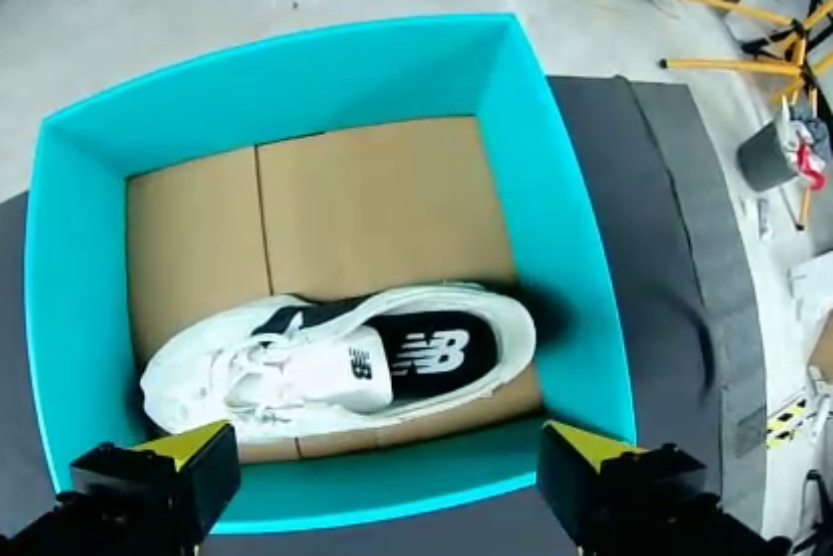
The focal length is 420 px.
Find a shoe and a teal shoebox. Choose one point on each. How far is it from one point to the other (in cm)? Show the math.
Shoe: pixel (282, 368), depth ~ 25.6 cm
Teal shoebox: pixel (396, 71), depth ~ 29.6 cm
Difference across the image ~ 22.7 cm
Depth difference = 29.6 - 25.6 = 4.0 cm
Total distance = sqrt(difference across the image**2 + depth difference**2) = sqrt(22.7**2 + 4.0**2) = 23.0 cm
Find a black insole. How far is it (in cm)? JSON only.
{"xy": [442, 352], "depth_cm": 28.8}
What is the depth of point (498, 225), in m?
0.362
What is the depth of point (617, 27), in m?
1.346
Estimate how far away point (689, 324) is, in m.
0.357
